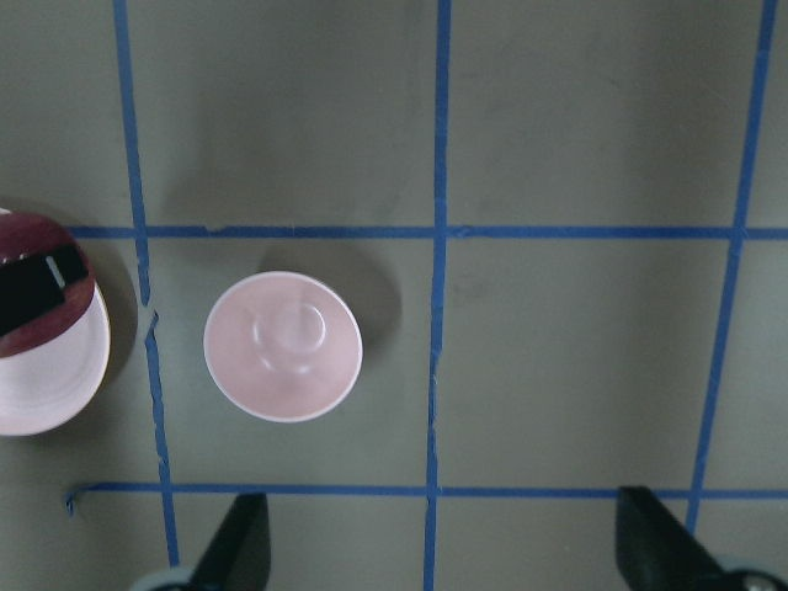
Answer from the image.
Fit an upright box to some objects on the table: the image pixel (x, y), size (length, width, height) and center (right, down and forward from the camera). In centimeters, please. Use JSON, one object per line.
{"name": "pink plate", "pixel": [281, 346], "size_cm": [12.0, 11.1, 4.5], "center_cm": [-8.8, 3.9, 46.5]}

